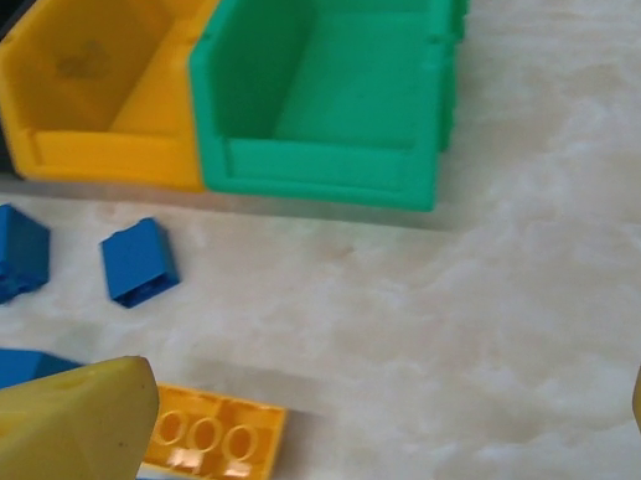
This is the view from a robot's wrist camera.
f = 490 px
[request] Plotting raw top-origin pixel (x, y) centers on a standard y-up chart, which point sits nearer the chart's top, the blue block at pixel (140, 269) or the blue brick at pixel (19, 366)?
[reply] the blue brick
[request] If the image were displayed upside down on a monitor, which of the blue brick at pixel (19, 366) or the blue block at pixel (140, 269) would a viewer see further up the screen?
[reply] the blue brick
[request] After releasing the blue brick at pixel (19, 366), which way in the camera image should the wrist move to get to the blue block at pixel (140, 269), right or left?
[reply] right
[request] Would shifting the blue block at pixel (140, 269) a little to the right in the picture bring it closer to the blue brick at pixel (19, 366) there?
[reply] no
